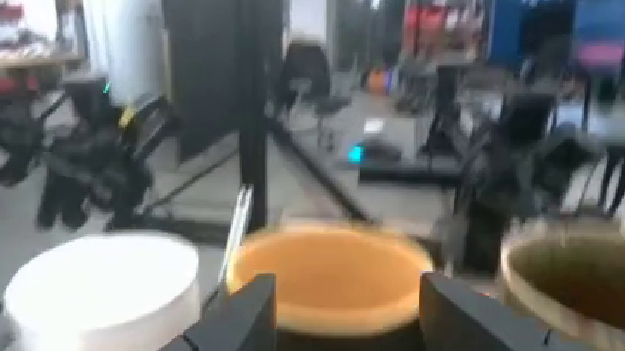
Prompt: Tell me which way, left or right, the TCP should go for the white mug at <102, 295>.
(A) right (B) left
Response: B

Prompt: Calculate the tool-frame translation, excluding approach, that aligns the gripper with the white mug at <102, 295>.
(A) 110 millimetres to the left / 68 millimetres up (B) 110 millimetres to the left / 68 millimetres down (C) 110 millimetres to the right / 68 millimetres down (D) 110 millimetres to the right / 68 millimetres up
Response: B

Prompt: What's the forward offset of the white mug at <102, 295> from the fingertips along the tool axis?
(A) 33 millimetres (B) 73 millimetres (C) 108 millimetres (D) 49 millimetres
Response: C

